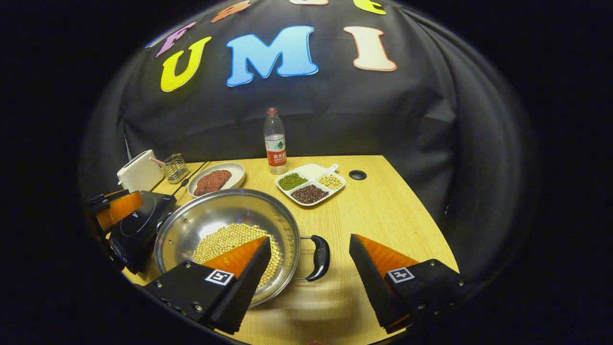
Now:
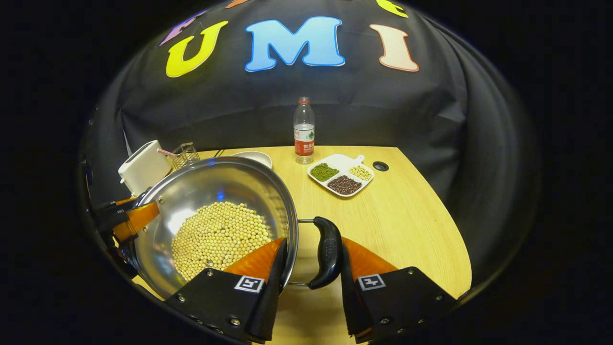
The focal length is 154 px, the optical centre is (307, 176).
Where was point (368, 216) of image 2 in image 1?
[329, 228]
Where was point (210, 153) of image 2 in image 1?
[197, 165]
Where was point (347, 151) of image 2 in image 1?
[324, 160]
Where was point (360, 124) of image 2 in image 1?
[338, 132]
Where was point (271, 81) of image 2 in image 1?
[249, 94]
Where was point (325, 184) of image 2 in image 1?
[289, 193]
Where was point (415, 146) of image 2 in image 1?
[402, 153]
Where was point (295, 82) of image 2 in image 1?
[271, 93]
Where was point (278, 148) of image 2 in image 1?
[257, 160]
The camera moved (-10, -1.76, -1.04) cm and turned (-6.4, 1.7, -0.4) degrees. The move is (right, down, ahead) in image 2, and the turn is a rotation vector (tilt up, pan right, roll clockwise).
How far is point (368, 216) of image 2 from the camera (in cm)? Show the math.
Same point in image 1: (329, 228)
Lens distortion: too large to triangulate
Depth ≈ 30.7 cm
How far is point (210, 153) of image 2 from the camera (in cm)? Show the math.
Same point in image 1: (197, 165)
Lens distortion: too large to triangulate
Depth ≈ 55.5 cm
